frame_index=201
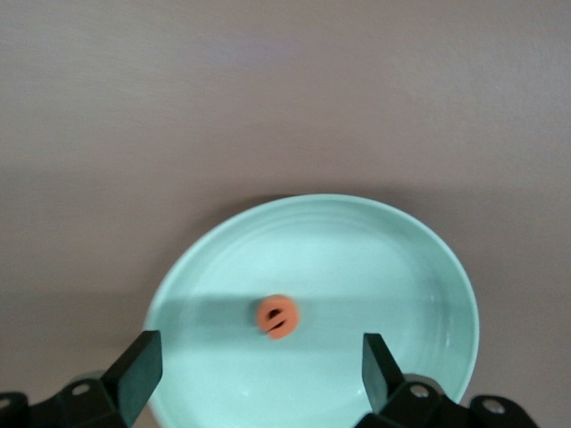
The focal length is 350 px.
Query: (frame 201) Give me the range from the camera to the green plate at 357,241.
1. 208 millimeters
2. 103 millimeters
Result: 1
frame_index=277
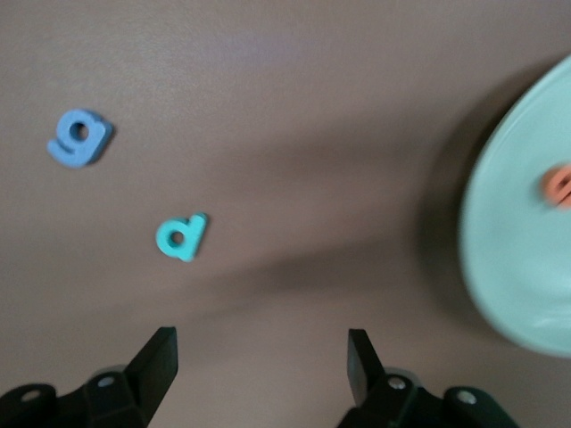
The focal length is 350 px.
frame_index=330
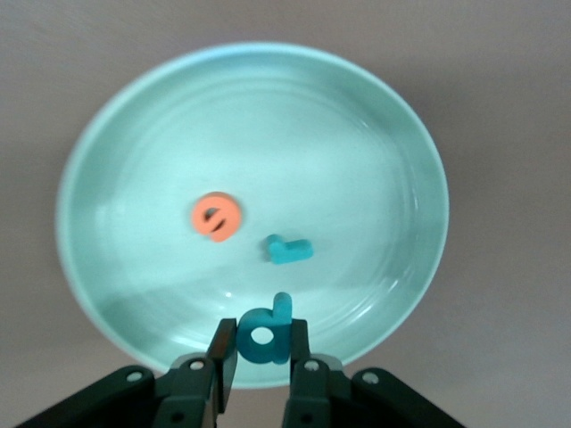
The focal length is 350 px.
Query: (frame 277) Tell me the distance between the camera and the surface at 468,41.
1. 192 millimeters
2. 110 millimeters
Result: 1
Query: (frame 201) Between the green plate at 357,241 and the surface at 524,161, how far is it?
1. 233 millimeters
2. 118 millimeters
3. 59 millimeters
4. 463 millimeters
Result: 2
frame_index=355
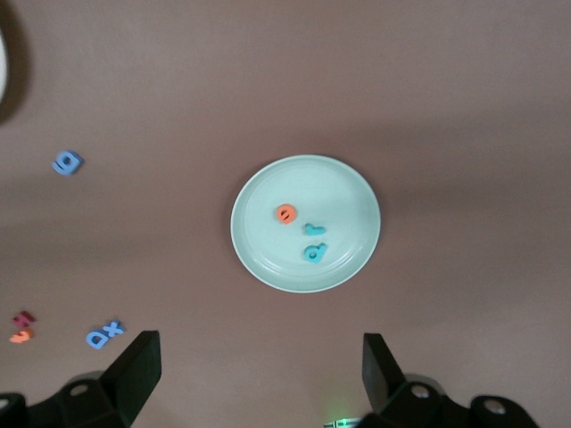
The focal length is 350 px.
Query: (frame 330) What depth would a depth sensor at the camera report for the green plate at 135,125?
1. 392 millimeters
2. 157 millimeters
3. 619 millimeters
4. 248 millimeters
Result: 2
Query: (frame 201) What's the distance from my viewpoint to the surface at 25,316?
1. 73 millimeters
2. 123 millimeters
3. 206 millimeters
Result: 3
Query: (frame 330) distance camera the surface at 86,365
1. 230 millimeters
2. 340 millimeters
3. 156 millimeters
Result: 1
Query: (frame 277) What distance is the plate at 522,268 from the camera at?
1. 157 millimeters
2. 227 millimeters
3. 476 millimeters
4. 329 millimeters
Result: 2
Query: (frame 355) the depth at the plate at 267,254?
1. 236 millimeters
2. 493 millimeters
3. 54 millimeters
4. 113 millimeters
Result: 2
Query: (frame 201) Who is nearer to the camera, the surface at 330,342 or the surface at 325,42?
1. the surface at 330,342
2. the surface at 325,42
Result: 2
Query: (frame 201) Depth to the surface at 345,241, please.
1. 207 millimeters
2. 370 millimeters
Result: 1
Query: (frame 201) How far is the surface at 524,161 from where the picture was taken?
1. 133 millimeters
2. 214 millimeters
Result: 2
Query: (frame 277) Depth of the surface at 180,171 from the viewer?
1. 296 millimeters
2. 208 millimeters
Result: 2
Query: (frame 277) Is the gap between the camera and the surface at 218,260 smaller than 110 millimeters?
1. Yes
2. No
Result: 2
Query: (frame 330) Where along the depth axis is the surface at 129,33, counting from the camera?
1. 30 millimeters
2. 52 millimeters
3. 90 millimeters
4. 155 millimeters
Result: 4
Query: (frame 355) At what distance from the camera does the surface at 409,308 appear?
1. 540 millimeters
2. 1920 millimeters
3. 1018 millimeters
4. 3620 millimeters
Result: 1
